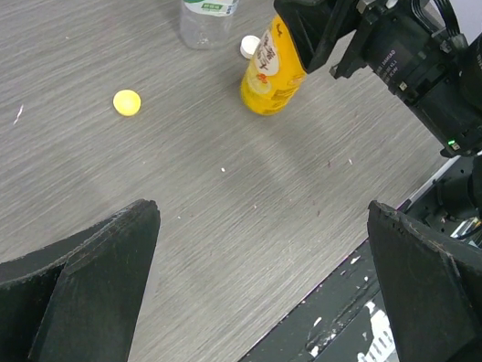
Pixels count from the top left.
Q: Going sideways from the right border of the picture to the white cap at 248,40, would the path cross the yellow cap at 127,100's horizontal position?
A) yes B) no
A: B
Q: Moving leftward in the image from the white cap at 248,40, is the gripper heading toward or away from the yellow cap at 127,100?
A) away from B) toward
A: B
